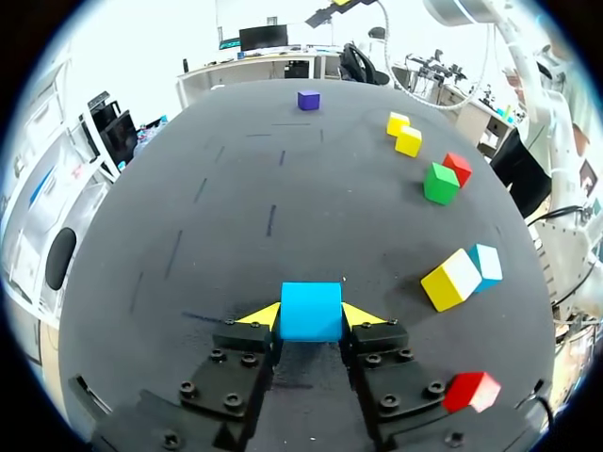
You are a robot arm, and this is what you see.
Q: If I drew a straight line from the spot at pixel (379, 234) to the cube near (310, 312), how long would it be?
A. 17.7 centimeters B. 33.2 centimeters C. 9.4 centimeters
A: C
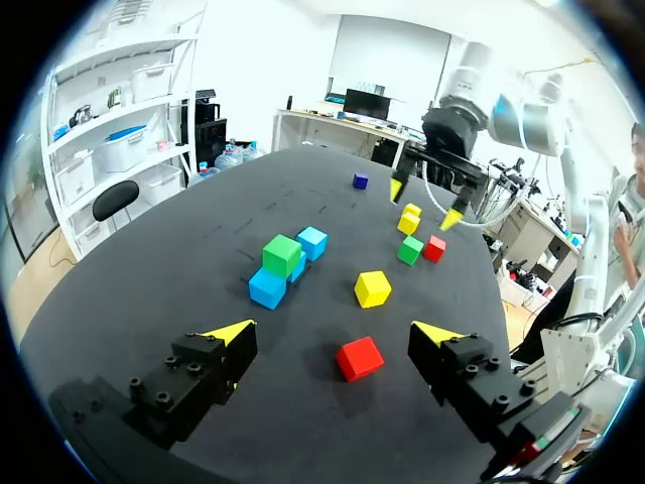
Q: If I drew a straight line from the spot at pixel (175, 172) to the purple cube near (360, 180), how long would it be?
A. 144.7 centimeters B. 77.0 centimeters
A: A
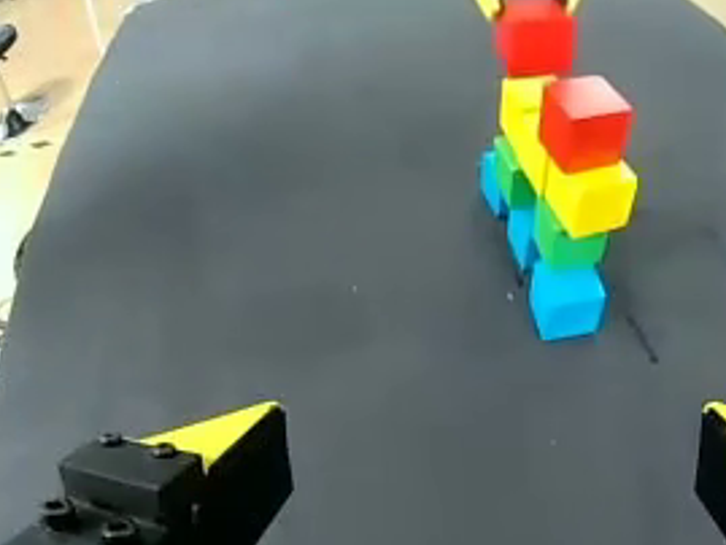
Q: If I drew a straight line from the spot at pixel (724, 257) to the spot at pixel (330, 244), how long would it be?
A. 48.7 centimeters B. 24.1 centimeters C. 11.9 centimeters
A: B
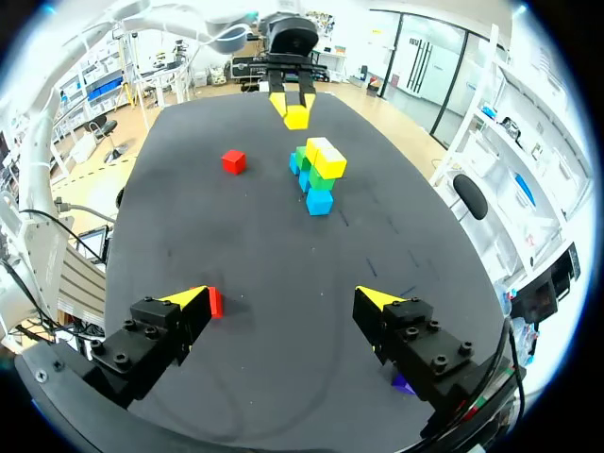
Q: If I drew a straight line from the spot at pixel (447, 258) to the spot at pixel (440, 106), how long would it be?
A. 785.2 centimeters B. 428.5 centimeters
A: B
